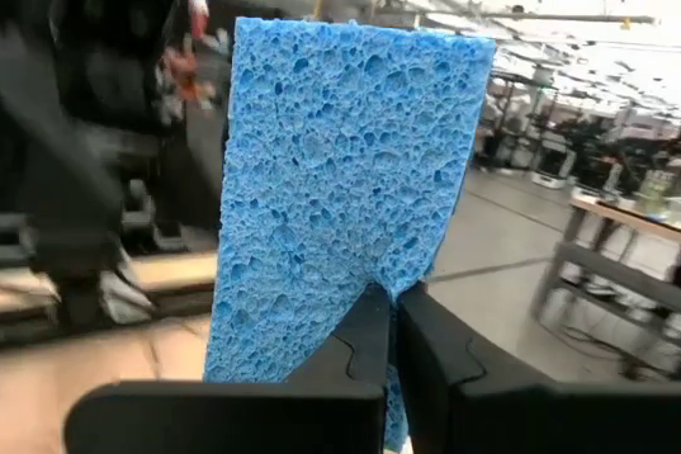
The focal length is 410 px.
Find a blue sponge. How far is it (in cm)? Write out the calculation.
Location: (344, 213)
Endpoints: (222, 195), (452, 216)
Apparent span = √((452 − 222)² + (216 − 195)²) = 231 px
Actual span ≈ 6.1 cm
Depth = focal length × actual span ÷ apparent span = 410 × 6.1 ÷ 231 = 10.8 cm
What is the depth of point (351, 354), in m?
0.066
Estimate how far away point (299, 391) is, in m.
0.035
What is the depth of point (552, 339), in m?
2.474
